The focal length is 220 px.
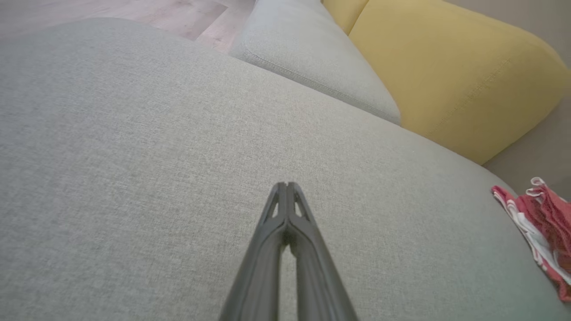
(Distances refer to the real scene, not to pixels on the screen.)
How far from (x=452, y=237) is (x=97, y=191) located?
370 millimetres

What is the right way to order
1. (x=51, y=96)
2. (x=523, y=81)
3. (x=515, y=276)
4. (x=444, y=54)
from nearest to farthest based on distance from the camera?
1. (x=51, y=96)
2. (x=515, y=276)
3. (x=523, y=81)
4. (x=444, y=54)

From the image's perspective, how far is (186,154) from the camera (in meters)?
0.196

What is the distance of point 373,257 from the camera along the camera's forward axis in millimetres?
206

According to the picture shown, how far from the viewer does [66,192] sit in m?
0.142

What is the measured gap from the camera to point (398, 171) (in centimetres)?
31.6

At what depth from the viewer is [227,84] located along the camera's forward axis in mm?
301

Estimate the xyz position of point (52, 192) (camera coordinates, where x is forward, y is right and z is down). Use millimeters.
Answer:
(139, -156, 15)

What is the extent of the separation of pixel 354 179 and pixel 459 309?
16.7cm

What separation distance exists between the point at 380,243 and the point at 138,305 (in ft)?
0.673

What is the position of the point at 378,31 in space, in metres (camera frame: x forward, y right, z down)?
(1.081, 0.470, -0.704)

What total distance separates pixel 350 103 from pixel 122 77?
1.813ft

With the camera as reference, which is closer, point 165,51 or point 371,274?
point 371,274

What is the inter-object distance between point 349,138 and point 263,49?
389mm

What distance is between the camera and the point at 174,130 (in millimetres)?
209

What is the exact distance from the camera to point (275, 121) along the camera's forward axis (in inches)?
11.08

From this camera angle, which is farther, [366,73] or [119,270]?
[366,73]

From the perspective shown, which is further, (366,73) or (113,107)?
(366,73)

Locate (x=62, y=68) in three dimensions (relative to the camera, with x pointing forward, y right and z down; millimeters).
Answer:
(213, -230, -105)

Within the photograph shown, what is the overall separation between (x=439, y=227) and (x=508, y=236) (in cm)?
18.5

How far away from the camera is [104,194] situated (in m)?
0.150

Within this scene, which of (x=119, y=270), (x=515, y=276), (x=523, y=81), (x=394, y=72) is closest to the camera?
(x=119, y=270)

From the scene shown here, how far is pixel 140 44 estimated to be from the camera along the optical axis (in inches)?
11.71
